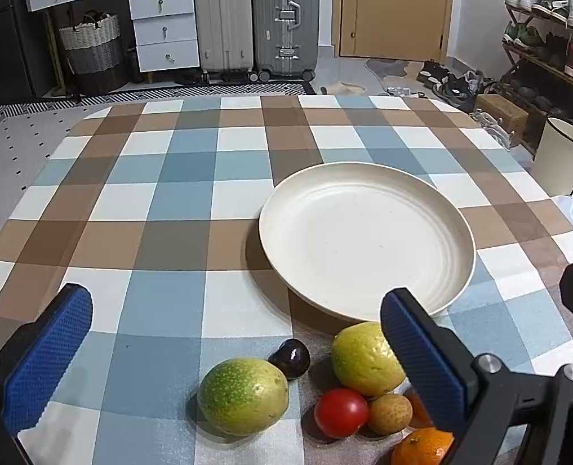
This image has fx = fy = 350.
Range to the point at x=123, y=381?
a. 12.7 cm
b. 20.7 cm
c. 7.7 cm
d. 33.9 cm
b

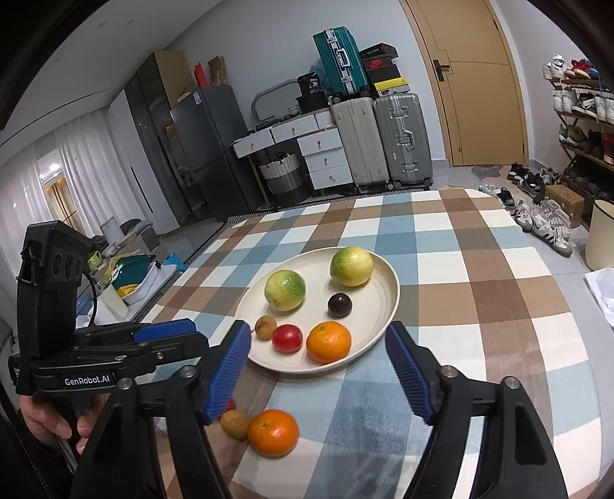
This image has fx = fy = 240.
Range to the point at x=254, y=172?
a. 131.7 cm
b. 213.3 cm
b

